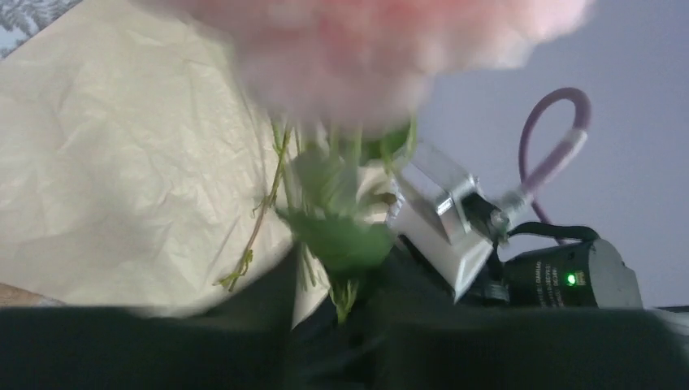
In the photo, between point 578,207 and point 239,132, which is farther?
point 578,207

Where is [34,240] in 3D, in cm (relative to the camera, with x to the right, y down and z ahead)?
(-26.9, 3.6, 29.8)

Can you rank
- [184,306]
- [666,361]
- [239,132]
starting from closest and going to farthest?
[666,361]
[184,306]
[239,132]

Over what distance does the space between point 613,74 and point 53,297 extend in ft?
2.84

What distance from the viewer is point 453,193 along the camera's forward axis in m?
0.16

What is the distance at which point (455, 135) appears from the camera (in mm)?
819

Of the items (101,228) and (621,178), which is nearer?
(101,228)

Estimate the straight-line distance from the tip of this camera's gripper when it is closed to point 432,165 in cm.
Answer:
6.1

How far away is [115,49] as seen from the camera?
1.236ft

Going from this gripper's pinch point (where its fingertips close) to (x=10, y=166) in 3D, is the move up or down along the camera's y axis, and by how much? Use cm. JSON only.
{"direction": "up", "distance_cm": 4.7}

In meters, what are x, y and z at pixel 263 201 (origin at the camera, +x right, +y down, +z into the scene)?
(-0.115, 0.004, 0.485)

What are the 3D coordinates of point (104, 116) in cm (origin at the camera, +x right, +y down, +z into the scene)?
(-24.9, -8.5, 35.6)

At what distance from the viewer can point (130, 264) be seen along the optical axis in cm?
34.7

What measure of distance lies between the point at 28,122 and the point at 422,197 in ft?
1.17

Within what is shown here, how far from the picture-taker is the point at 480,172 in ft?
2.67

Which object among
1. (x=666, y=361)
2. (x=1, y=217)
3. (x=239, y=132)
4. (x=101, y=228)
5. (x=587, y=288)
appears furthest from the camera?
(x=239, y=132)

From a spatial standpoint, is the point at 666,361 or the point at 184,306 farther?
the point at 184,306

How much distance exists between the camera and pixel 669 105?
59.9 cm

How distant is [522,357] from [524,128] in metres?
0.78

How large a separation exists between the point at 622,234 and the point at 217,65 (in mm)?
814

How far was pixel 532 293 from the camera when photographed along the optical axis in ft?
0.69

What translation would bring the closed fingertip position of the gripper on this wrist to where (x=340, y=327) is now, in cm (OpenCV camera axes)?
(-0.1, 5.1, 4.1)

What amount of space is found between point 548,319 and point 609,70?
762mm

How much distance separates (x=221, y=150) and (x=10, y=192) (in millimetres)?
207

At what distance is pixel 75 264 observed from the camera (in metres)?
0.32

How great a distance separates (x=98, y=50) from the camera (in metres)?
0.36

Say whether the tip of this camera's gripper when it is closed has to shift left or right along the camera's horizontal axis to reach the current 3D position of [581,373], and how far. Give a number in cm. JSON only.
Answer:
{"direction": "right", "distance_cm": 3.7}
